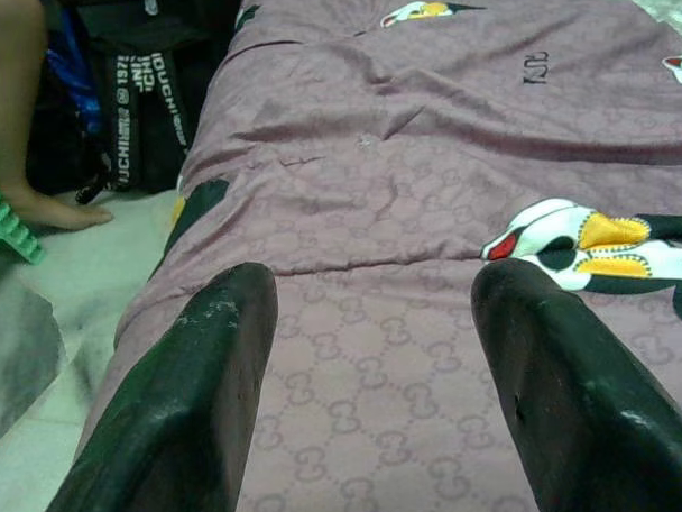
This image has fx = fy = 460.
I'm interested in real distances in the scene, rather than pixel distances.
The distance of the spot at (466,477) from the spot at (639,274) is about 14.9 centimeters.
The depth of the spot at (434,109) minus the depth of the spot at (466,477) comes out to 20.9 centimeters.
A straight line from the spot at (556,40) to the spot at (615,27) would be 6.9 centimeters long.
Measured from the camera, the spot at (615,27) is 49.7 centimeters away.
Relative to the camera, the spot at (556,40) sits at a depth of 49.3 centimeters.
